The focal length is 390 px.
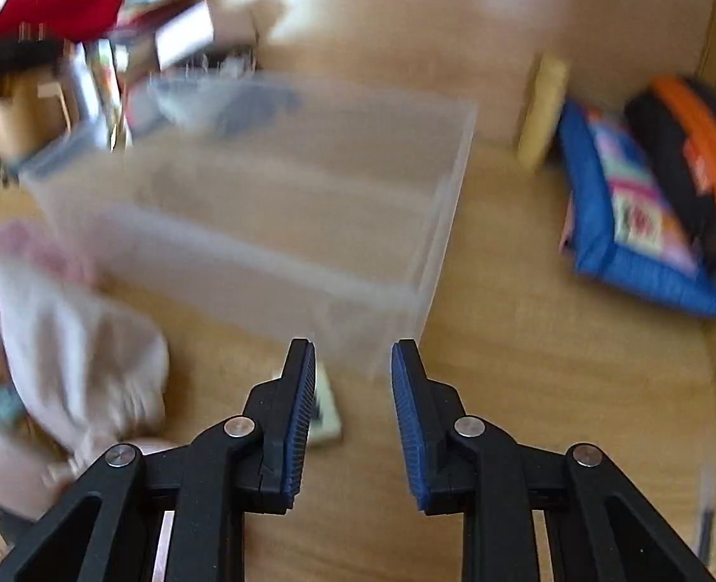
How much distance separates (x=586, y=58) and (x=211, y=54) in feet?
1.123

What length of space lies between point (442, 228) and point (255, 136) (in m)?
0.212

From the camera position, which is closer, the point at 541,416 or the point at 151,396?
the point at 151,396

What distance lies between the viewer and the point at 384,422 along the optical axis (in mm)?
177

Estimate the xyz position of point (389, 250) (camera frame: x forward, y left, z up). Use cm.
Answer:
(24.5, -2.0, 2.5)

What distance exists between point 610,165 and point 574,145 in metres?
0.044

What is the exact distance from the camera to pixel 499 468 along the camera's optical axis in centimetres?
6.6

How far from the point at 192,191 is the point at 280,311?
0.571ft

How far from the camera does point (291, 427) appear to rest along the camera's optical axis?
0.082m

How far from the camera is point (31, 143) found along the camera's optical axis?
26.3cm

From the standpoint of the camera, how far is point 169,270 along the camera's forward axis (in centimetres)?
17.8

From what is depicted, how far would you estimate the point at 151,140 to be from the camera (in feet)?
1.088

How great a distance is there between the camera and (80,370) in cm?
11.8

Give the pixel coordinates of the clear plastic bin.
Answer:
[253,190]

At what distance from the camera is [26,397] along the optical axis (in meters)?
0.107

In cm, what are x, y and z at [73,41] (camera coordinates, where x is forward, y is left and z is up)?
(12.2, 13.8, 11.7)

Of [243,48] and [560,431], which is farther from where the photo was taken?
[243,48]

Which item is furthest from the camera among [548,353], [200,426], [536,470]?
[548,353]
